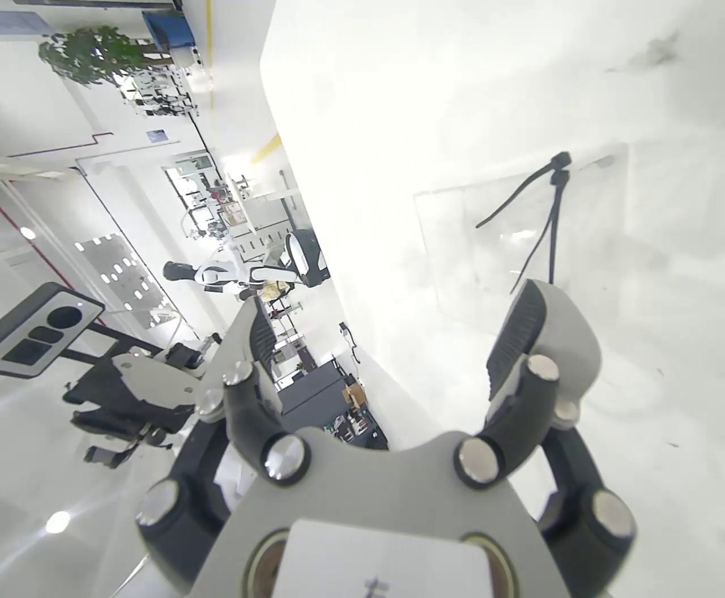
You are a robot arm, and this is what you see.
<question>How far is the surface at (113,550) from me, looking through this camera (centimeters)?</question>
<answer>345.0 centimeters</answer>
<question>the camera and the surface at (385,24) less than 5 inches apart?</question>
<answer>No</answer>
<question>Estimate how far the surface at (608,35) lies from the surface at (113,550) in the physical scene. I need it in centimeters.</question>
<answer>641.7 centimeters</answer>
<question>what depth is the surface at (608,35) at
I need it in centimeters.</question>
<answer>9.6 centimeters</answer>
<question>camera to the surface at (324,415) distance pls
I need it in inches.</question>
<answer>170.0 inches</answer>
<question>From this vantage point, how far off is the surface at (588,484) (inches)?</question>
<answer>2.4 inches</answer>
